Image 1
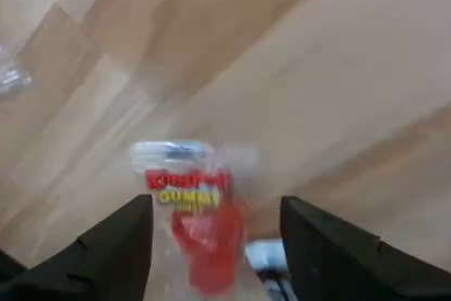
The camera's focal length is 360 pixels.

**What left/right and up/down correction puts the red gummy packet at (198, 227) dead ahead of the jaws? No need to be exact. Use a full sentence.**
Along its own axes, the gripper should go toward the red gummy packet at (198, 227) by 1 centimetre left and 1 centimetre down.

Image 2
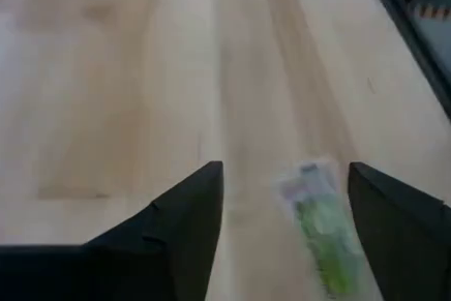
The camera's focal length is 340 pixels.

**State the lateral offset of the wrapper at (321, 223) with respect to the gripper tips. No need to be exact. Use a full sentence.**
Centering the tool tip on the wrapper at (321, 223) calls for a sideways translation of 2 centimetres right.

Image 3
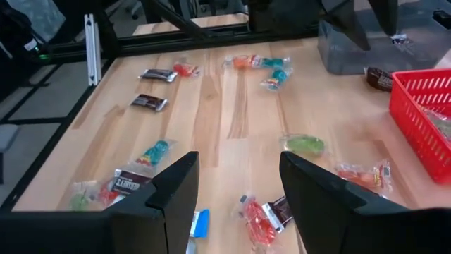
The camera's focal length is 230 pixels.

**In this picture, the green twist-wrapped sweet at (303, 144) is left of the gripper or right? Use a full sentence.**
The green twist-wrapped sweet at (303, 144) lies to the gripper's right.

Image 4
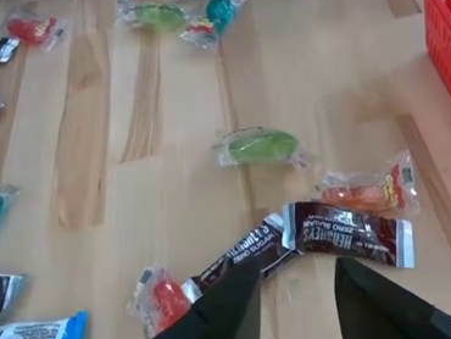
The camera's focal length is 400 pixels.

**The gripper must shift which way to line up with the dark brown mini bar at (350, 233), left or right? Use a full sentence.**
From the hand's current position, the dark brown mini bar at (350, 233) is to the right.

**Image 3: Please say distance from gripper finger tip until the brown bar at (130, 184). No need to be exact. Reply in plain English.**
Distance from the fingertips to the brown bar at (130, 184): 22 centimetres.

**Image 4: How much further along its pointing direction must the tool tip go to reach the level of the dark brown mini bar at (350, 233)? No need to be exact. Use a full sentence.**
Along the gripper's pointing direction, the dark brown mini bar at (350, 233) lies ahead of the fingertips by 10 centimetres.

